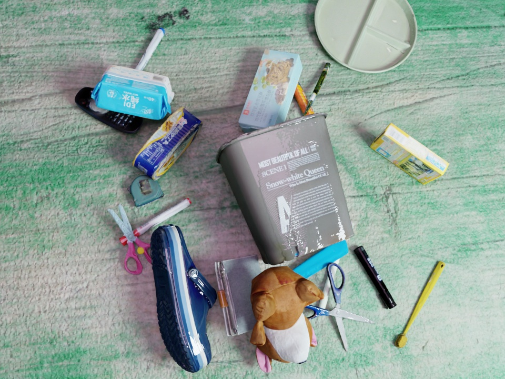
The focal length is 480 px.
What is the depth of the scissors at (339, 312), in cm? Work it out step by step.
Edge pixels: (331, 262), (347, 350)
True size across the view ≈ 16.5 cm
Size in the image = √((347 - 331)² + (350 - 262)²) = 89 px
Depth = focal length · true size / size in the image = 480 · 16.5 / 89 = 89.0 cm
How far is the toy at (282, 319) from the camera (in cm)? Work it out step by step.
Edge pixels: (270, 267), (269, 371)
True size across the view ≈ 17.4 cm
Size in the image = √((270 - 269)² + (371 - 267)²) = 104 px
Depth = focal length · true size / size in the image = 480 · 17.4 / 104 = 80.3 cm
